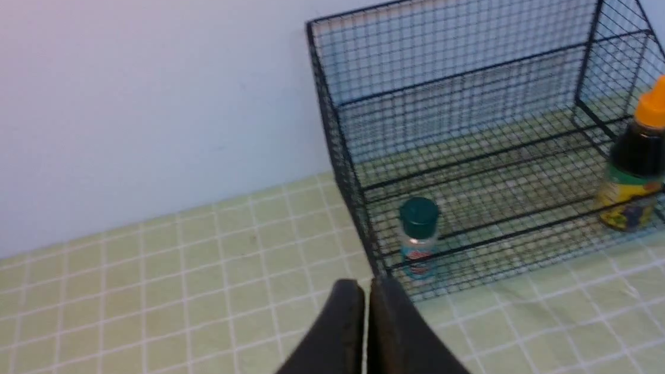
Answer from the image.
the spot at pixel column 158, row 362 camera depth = 58.6cm
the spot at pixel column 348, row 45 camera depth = 59.4cm
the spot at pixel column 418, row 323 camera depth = 9.3cm
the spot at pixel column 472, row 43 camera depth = 63.9cm
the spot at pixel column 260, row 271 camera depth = 64.9cm
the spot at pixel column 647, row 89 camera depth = 79.0cm
